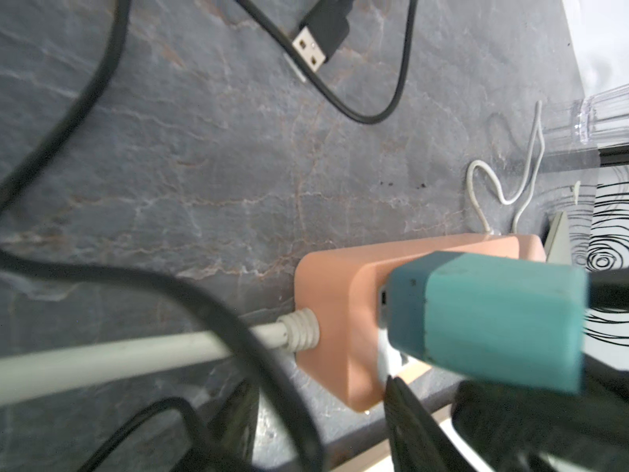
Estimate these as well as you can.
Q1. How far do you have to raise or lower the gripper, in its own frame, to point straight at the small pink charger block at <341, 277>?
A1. up: 3.8 centimeters

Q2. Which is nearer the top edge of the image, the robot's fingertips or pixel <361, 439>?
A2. the robot's fingertips

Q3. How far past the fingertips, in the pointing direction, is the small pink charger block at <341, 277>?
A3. 0.9 centimeters

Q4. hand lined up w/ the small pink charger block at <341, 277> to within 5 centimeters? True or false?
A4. true

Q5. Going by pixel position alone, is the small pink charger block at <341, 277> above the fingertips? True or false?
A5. true

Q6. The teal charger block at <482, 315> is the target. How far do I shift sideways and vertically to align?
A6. right: 4.1 centimeters, up: 4.2 centimeters

